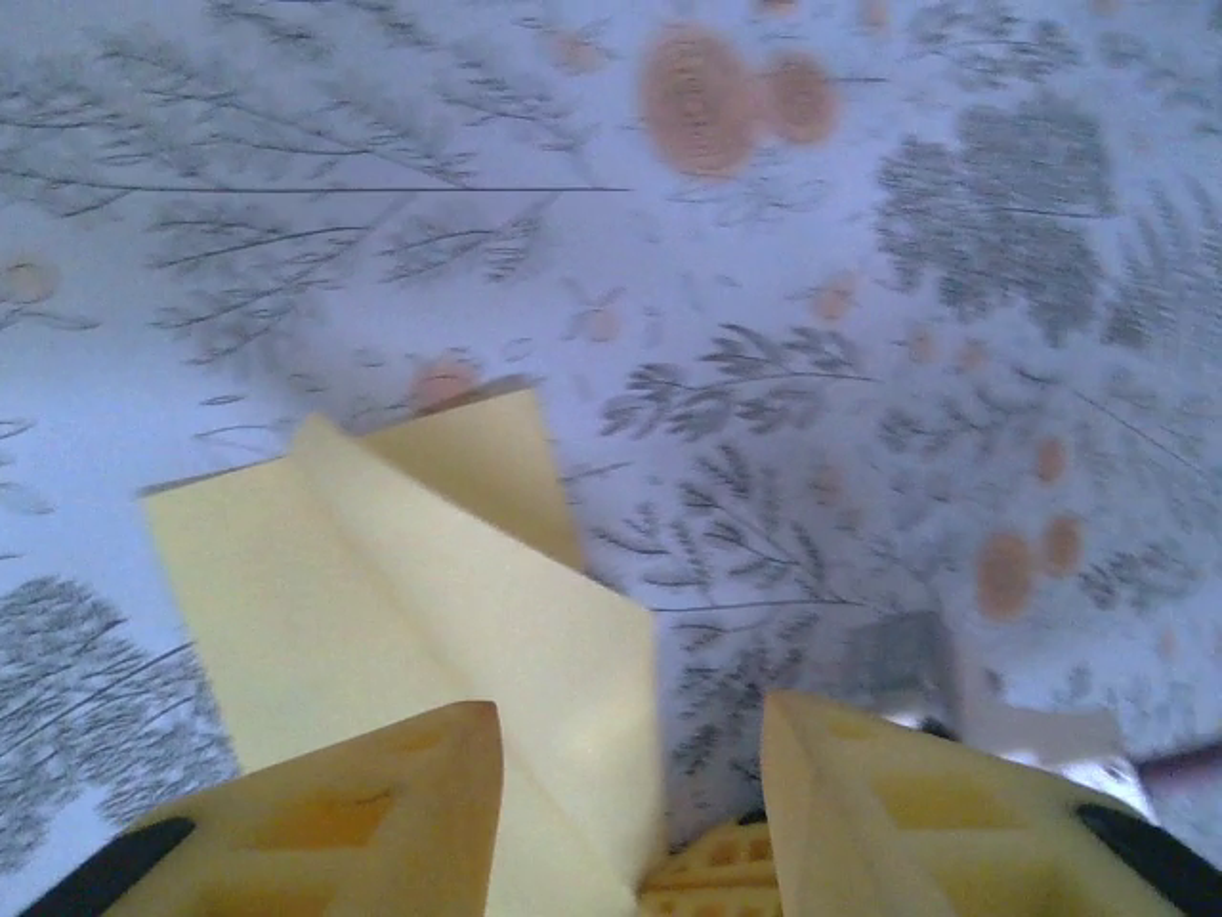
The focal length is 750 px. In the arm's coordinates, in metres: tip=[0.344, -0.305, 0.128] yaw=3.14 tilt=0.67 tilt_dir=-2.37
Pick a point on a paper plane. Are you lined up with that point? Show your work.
Paper plane: at (382, 595)
Going straight down, the gripper lands at: (414, 594)
Error right in the image ~ -0.008 m
Error up in the image ~ 0.000 m
Image right, in the arm's axes = (cos(yaw), sin(yaw)) = (cos(3.14), sin(3.14)) = (-1.000, 0.002)
Image up, in the arm's axes = (-sin(yaw), cos(yaw)) = (-0.002, -1.000)
Move = error right * image right + error up * image up = -0.008 * (-1.000, 0.002) + 0.000 * (-0.002, -1.000) = (0.008, 0.000) m
New position = tip + move = (0.344, -0.305) + (0.008, 0.000) = (0.352, -0.305) m
Distance to move = sqrt(0.008**2 + 0.000**2) = 0.008 m
Lined up (within 0.02 m)? 0.008 < 0.02, so yes
